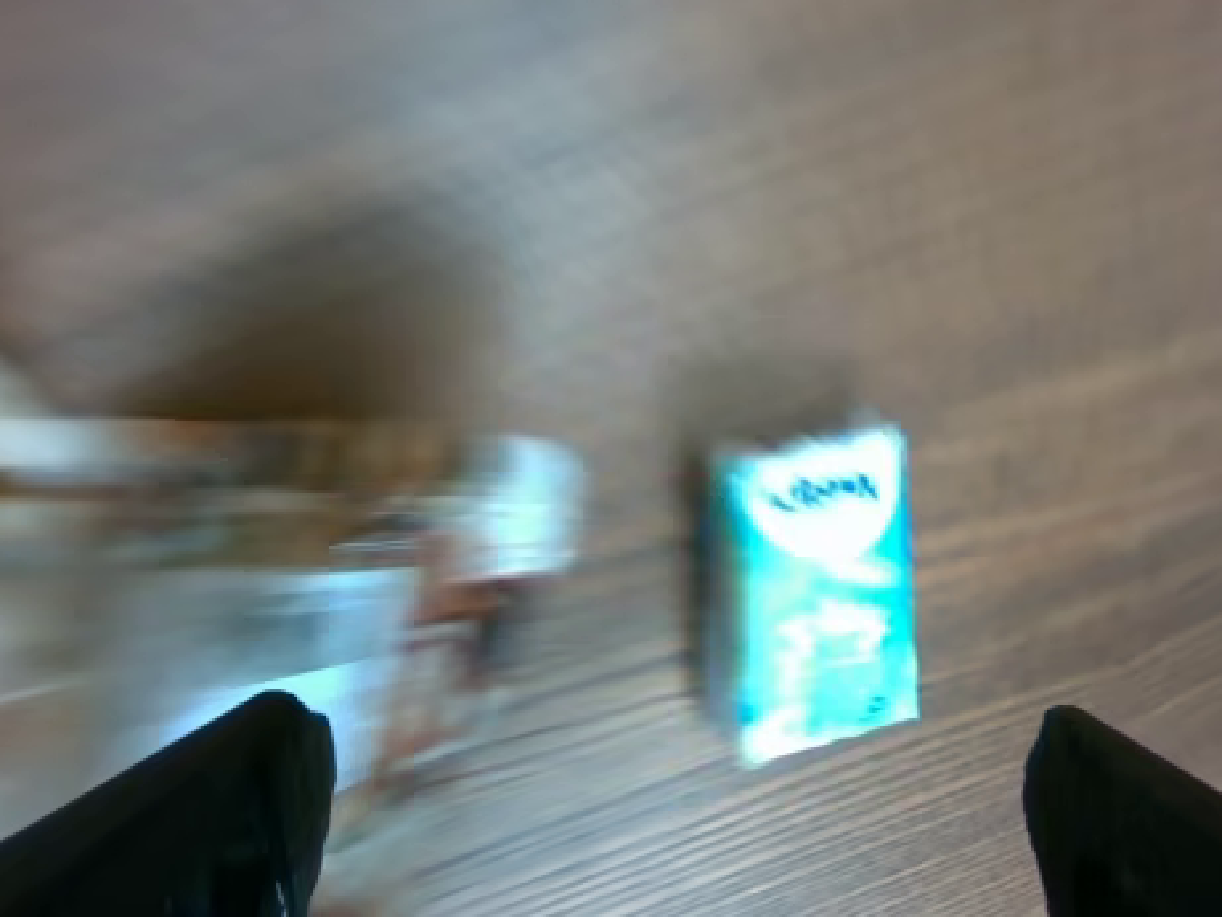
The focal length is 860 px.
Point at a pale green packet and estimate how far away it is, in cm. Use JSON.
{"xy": [812, 634], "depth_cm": 19.7}
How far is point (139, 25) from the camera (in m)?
0.169
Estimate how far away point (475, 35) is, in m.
0.185
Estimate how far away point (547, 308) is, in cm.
19.9
